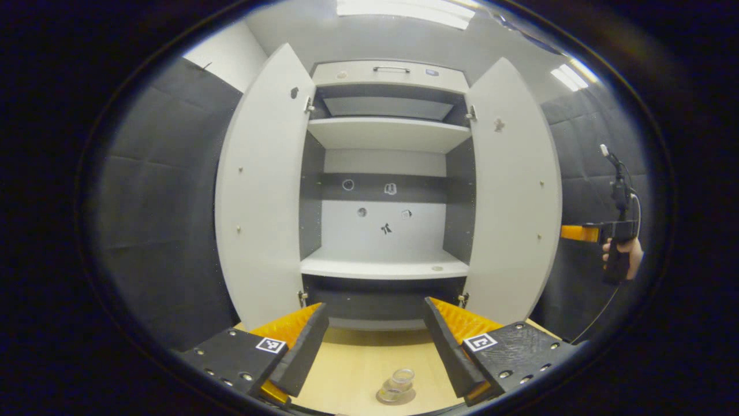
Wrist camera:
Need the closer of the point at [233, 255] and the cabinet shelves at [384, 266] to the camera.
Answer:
the point at [233, 255]
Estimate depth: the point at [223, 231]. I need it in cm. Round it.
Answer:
19 centimetres
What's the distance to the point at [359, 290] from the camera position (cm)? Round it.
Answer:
71 centimetres
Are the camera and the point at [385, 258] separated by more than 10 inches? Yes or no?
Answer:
yes
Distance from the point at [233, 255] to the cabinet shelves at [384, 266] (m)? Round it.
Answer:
0.41 metres
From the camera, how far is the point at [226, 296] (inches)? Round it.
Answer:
27 inches
